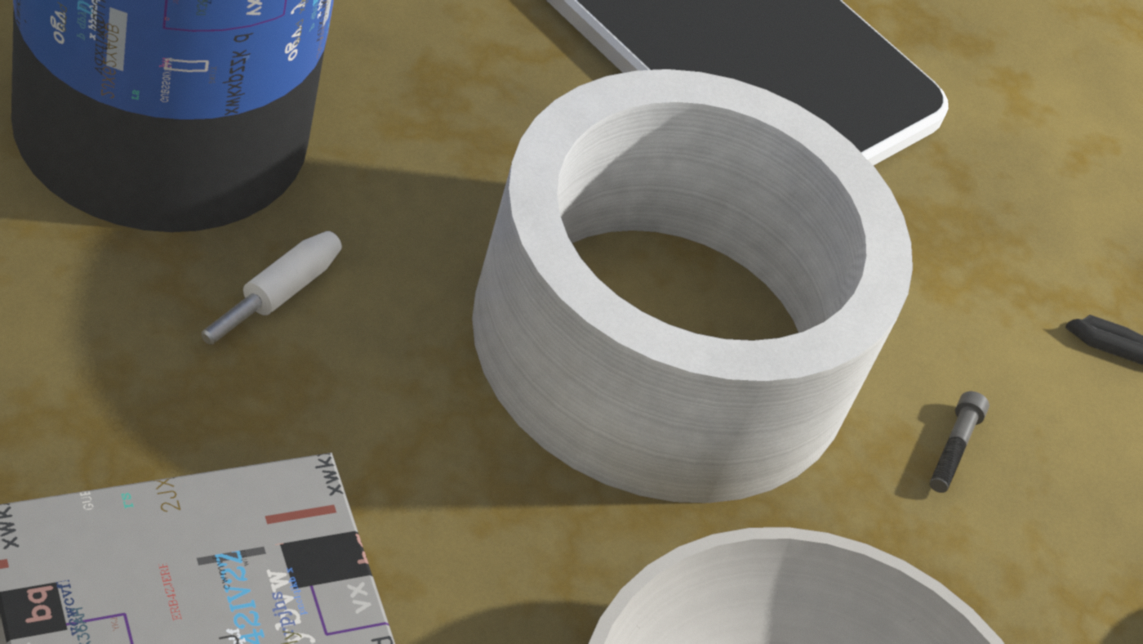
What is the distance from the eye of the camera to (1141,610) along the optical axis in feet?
1.672

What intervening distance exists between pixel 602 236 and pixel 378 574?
125mm

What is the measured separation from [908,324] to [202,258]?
7.30 inches

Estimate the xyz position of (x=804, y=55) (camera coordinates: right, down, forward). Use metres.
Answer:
(0.067, -0.077, 0.603)

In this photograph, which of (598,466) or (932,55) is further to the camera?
(932,55)

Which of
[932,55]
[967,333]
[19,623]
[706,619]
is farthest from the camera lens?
[932,55]

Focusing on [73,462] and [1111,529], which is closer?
[73,462]

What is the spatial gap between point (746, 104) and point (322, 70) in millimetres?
121

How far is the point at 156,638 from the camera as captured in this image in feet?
1.365

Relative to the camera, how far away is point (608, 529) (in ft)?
1.610

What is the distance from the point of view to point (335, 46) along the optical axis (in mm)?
575

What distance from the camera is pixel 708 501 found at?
0.501 m

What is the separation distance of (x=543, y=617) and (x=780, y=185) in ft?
0.433

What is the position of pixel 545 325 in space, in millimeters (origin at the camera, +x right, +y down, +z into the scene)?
(-6, 1, 478)

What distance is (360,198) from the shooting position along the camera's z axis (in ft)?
1.775

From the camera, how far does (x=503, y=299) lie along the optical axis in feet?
1.618

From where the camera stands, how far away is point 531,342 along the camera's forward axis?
0.486 metres
